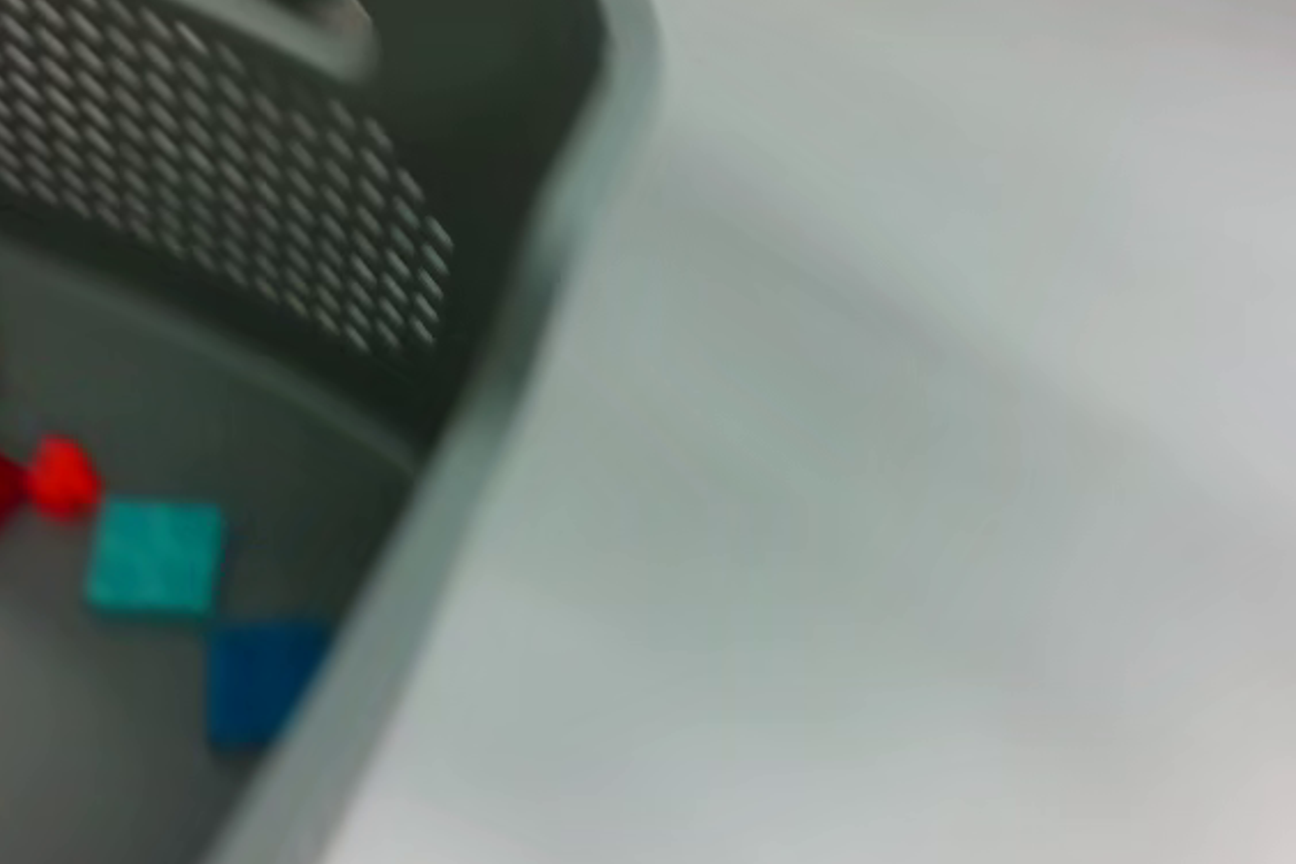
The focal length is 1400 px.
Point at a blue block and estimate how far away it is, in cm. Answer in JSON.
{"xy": [155, 548], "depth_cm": 37.4}
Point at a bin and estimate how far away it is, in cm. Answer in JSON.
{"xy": [263, 258], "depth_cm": 38.4}
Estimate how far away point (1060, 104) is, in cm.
53.2
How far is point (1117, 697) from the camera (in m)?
0.414
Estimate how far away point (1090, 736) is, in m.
0.407
